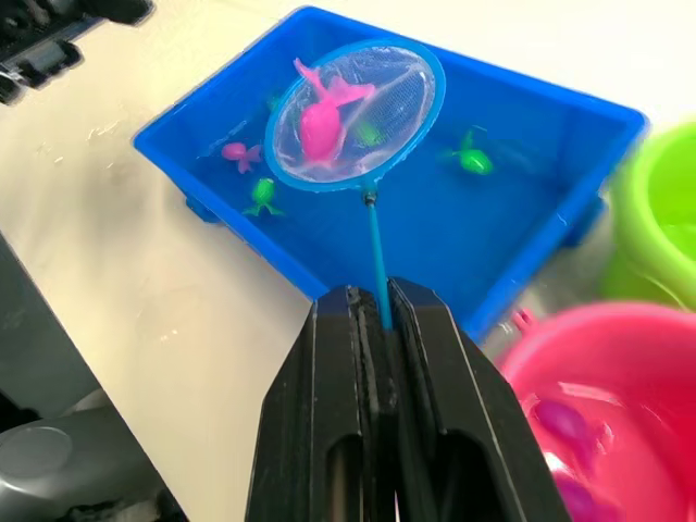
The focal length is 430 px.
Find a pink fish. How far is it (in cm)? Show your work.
Location: (235, 151)
Endpoints: (223, 157), (259, 157)
Size in pixels = 259 - 223 = 36 px
Real size ~ 3.1 cm
Depth = focal length * real size / size in pixels = 430 * 3.1 / 36 = 37.0 cm
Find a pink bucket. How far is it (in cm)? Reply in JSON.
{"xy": [612, 364], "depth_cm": 19.0}
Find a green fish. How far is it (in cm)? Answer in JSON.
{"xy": [264, 189], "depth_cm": 33.2}
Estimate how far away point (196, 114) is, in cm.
33.5
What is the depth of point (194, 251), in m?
0.34
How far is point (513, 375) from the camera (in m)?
0.17
